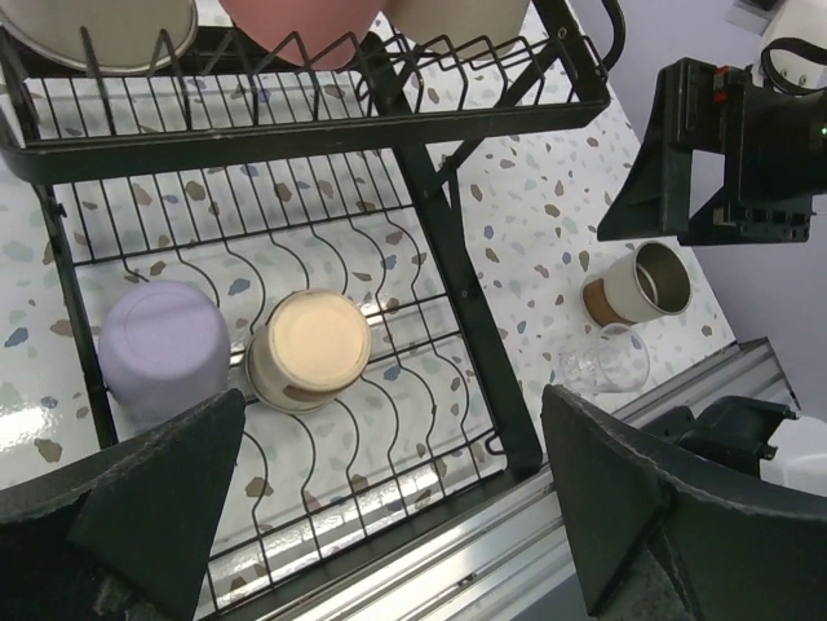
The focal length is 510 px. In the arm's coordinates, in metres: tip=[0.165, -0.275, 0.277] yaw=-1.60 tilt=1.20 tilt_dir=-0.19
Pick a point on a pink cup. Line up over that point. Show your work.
Pink cup: at (268, 22)
Going straight down, the gripper lands at: (270, 452)
Offset right in the image ≈ -0.048 m
Offset up in the image ≈ 0.169 m
Image right, in the arm's axes = (cos(yaw), sin(yaw)) = (cos(-1.60), sin(-1.60)) = (-0.029, -1.000)
Image up, in the arm's axes = (-sin(yaw), cos(yaw)) = (1.000, -0.029)
Move = offset right * image right + offset up * image up = -0.048 * (-0.029, -1.000) + 0.169 * (1.000, -0.029) = (0.170, 0.043) m
Target = tip + move = (0.165, -0.275) + (0.170, 0.043) = (0.335, -0.232) m
Length of the move = sqrt(0.170^2 + 0.043^2) = 0.175 m
Lined up before the move (within 0.02 m)? 0.175 >= 0.02, so no
